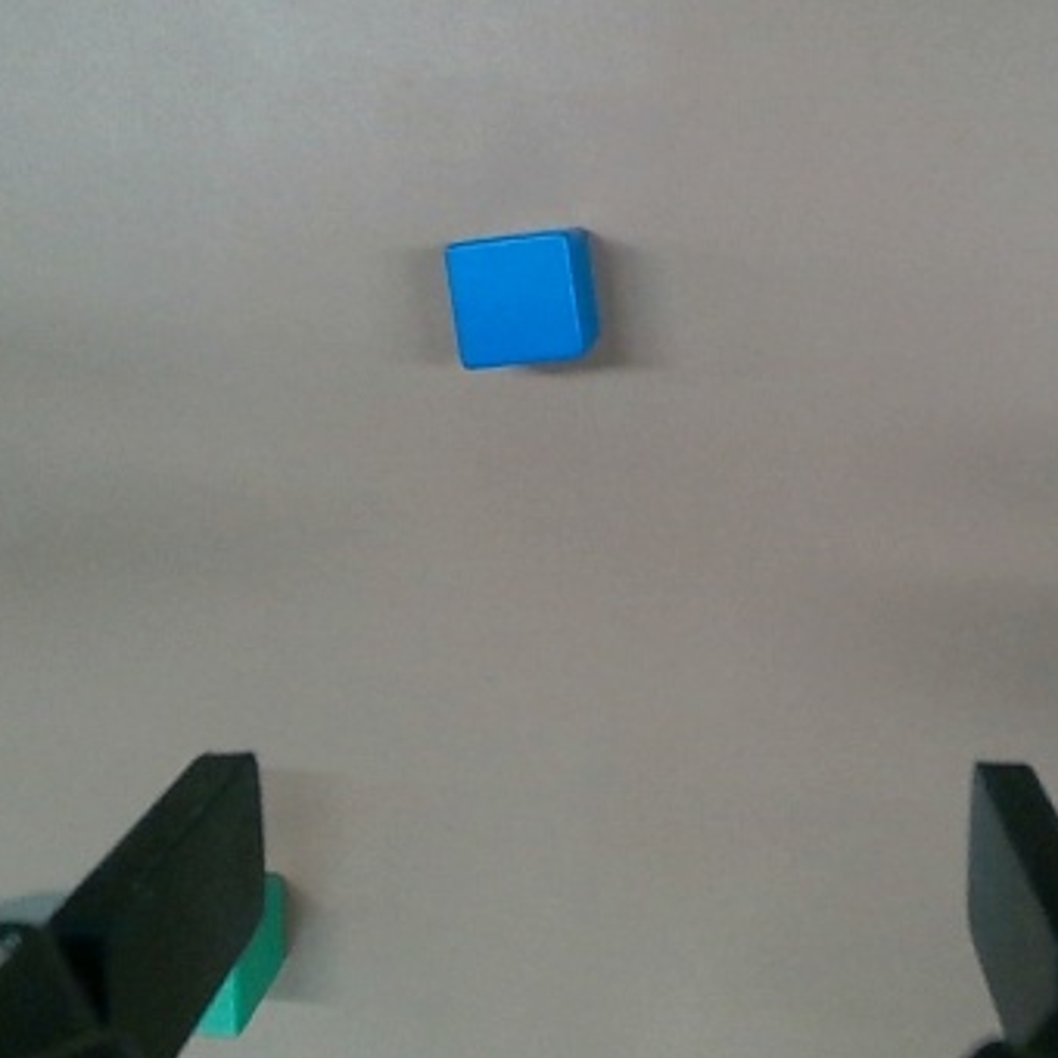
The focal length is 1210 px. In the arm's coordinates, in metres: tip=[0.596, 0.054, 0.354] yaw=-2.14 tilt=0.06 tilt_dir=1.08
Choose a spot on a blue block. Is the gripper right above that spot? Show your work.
Blue block: at (524, 287)
Going straight down, the gripper lands at: (722, 392)
Error right in the picture ≈ -0.073 m
Error up in the picture ≈ 0.049 m
Picture right, in the arm's axes = (cos(yaw), sin(yaw)) = (cos(-2.14), sin(-2.14)) = (-0.539, -0.842)
Picture up, in the arm's axes = (-sin(yaw), cos(yaw)) = (0.842, -0.539)
Move = error right × picture right + error up × picture up = -0.073 × (-0.539, -0.842) + 0.049 × (0.842, -0.539) = (0.081, 0.035) m
Goal = tip + move = (0.596, 0.054) + (0.081, 0.035) = (0.677, 0.089) m
Distance to move = √(0.081² + 0.035²) = 0.088 m
Lined up (within 0.02 m)? 0.088 ≥ 0.02, so no
